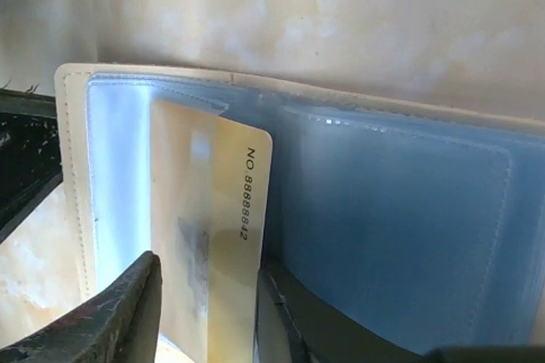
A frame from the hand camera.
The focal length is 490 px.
The gold-orange card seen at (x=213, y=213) closer than 1 cm to the fingertips? Answer: No.
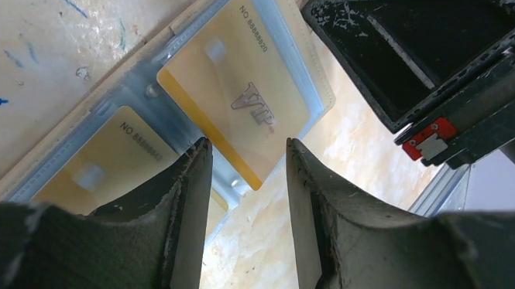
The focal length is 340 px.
The VIP card seen at (x=232, y=84) closer than 1.8 cm to the fingertips? Answer: No.
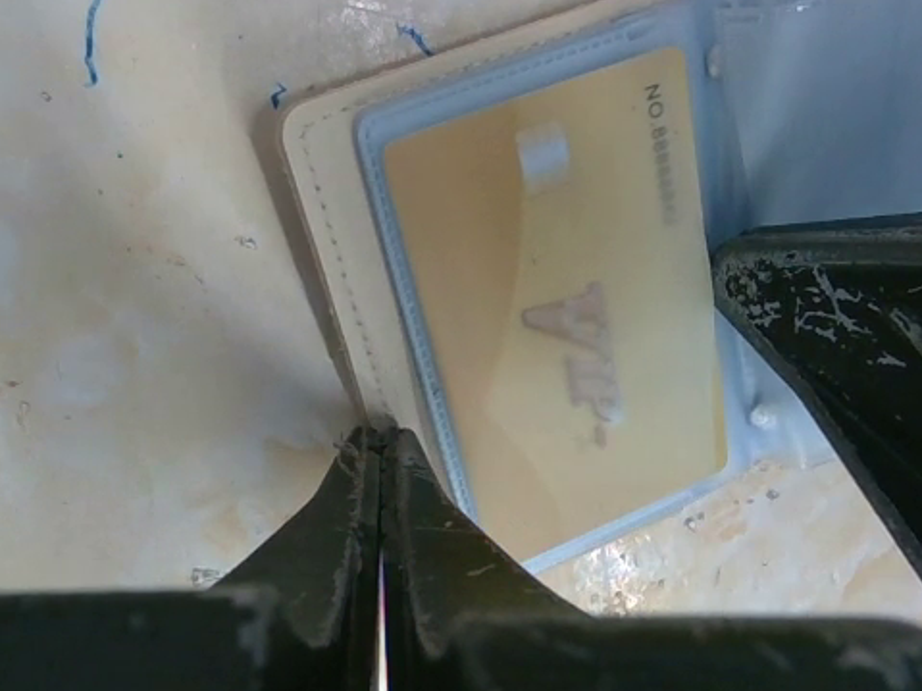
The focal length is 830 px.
The gold card seen at (x=566, y=293) closer than 3 cm to the fingertips? Answer: No.
